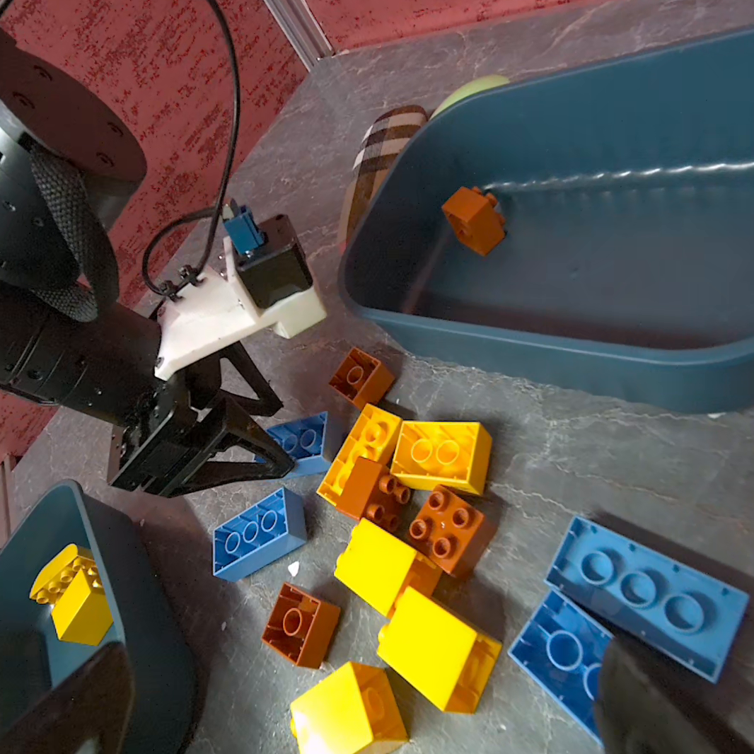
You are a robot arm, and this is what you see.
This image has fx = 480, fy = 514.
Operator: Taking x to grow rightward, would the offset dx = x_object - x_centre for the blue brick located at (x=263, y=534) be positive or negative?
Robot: negative
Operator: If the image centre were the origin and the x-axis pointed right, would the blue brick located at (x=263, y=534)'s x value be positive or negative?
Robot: negative
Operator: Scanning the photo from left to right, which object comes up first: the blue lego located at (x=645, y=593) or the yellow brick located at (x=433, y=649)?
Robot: the yellow brick
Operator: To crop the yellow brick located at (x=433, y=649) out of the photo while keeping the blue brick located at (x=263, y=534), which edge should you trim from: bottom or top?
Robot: bottom
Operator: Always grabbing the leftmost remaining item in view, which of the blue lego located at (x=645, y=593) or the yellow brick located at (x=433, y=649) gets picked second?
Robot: the blue lego
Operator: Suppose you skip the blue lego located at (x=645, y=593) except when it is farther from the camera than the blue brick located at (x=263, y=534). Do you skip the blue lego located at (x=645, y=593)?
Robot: yes
